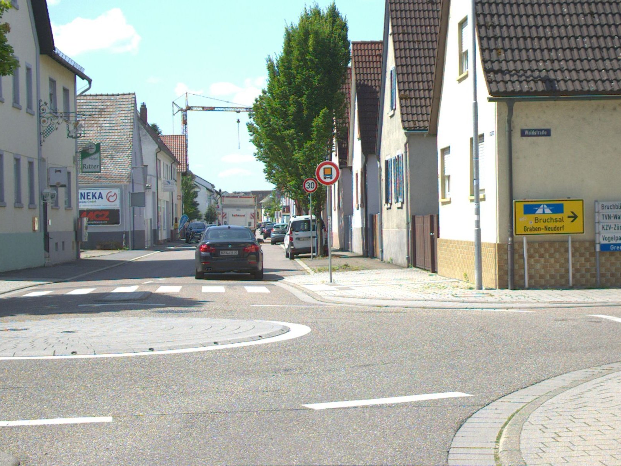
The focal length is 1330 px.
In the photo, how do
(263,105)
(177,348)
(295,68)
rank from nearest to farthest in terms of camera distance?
(177,348) < (295,68) < (263,105)

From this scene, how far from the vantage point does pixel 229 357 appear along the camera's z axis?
14.0 metres

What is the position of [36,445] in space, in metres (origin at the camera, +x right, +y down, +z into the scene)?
(-1.83, 1.41, 8.92)

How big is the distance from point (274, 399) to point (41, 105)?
38866 millimetres

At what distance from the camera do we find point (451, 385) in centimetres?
1176

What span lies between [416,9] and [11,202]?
564 inches

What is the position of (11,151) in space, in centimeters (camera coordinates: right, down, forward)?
(-960, -260, 4284)

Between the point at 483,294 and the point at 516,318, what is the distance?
611 centimetres

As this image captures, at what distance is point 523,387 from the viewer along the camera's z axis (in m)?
11.6

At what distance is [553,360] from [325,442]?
5.18m

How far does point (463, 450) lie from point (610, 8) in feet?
67.2

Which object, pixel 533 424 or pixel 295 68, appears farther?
pixel 295 68

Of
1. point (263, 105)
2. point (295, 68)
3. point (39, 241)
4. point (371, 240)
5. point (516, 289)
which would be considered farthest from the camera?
point (263, 105)

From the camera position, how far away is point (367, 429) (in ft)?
31.5

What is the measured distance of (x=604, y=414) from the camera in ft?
32.4

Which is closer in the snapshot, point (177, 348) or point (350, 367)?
point (350, 367)

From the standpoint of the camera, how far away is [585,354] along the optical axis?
14.2m

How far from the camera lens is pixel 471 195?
30.5 meters

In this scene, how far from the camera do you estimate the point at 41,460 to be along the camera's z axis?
8371mm

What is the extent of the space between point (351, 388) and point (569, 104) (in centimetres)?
1574

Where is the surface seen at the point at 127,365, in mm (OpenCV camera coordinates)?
(-1840, 1323, 13420)

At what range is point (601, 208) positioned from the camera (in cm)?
2607

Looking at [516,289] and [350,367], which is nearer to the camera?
[350,367]
